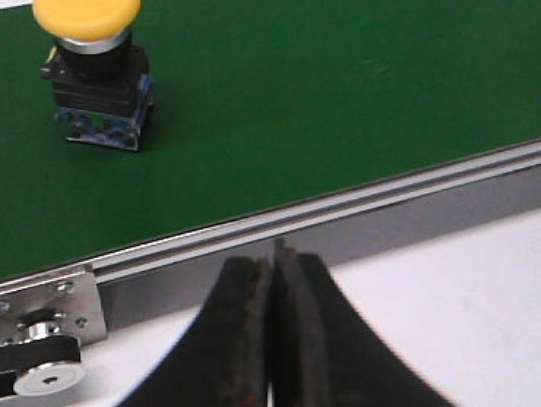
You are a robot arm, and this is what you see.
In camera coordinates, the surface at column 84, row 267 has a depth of 28.4 cm.
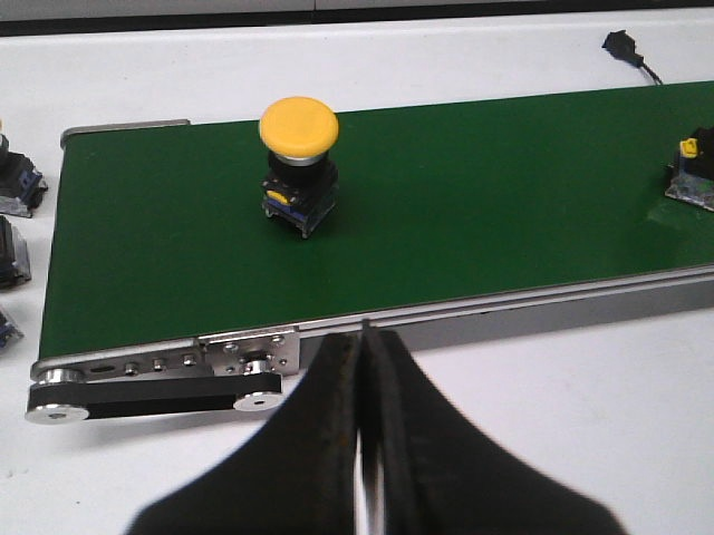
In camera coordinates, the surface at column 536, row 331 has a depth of 37.4 cm.
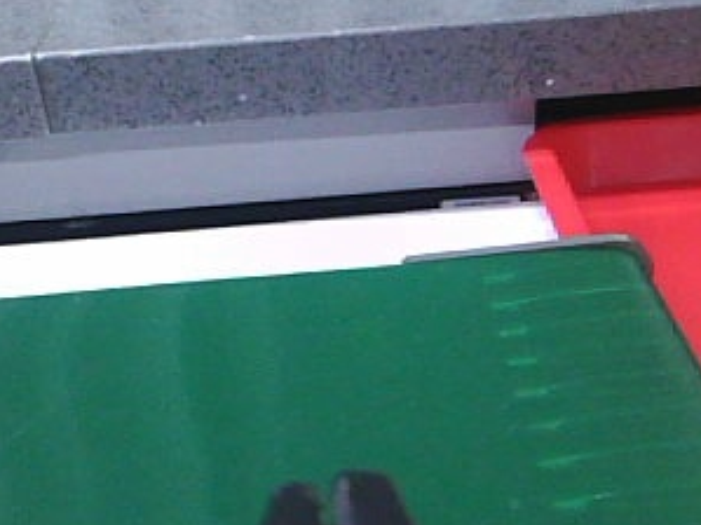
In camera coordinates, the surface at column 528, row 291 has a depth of 35.2 cm.
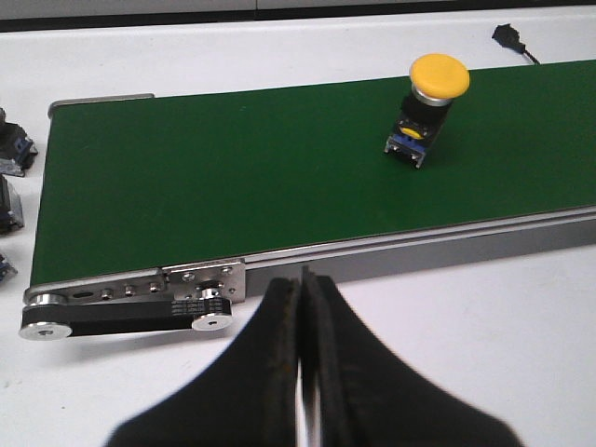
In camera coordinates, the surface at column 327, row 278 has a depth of 11.7 cm.
